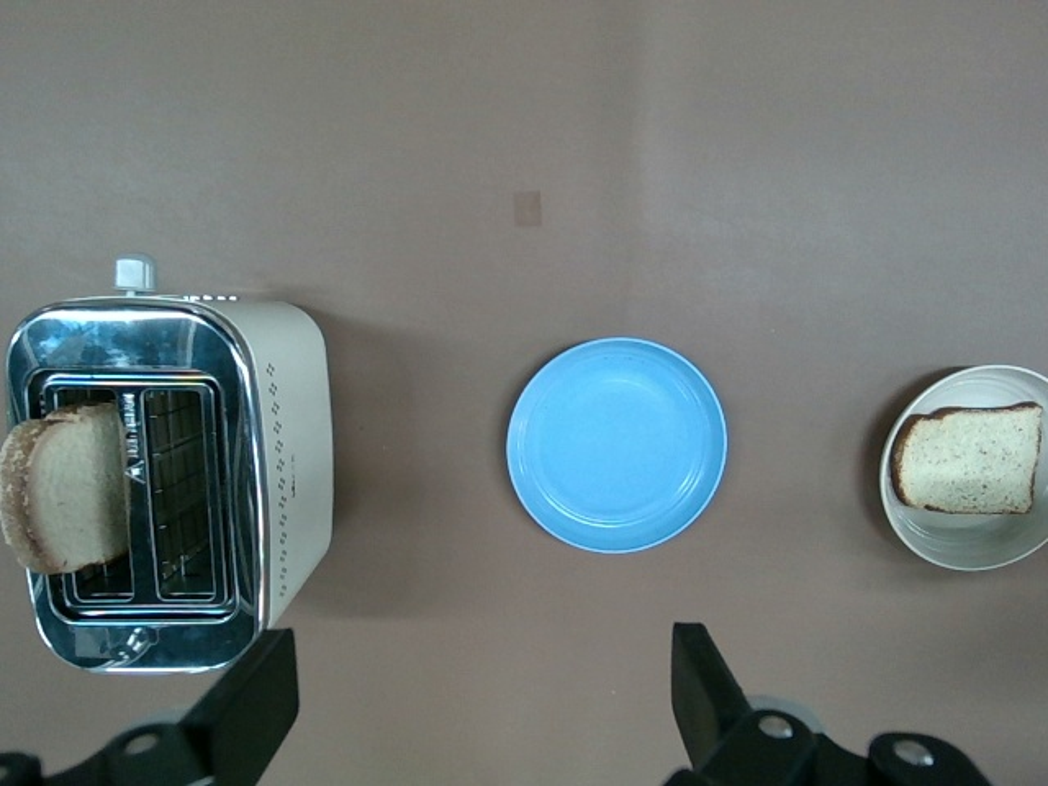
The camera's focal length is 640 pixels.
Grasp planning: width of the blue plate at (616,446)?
I'd estimate 20 cm.
